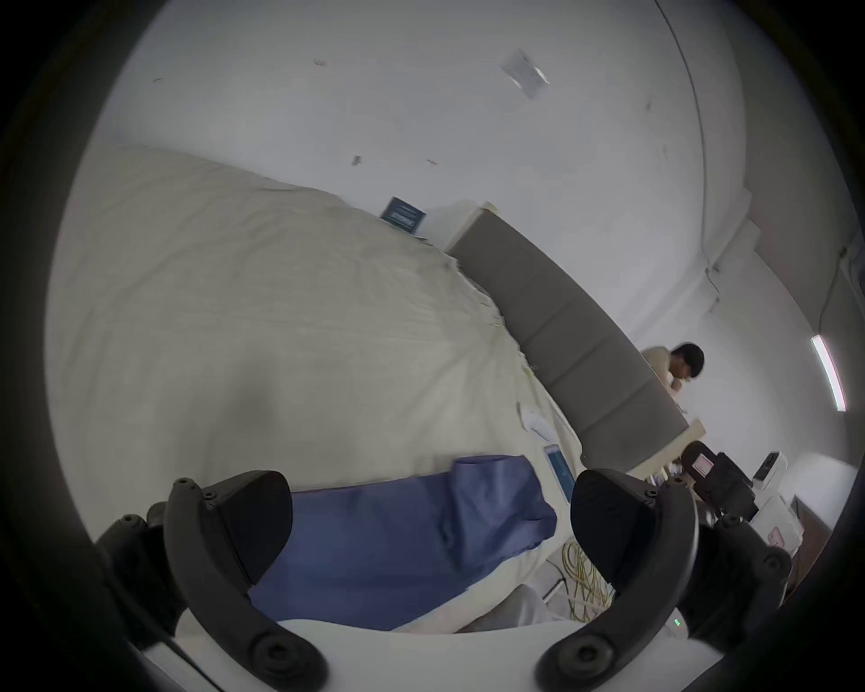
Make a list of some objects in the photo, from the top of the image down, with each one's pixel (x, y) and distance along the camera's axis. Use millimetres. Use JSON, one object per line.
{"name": "dark blue box", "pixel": [400, 214], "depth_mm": 1035}
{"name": "gray upholstered headboard", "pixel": [620, 413], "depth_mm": 527}
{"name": "blue folded cloth", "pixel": [383, 556], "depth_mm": 202}

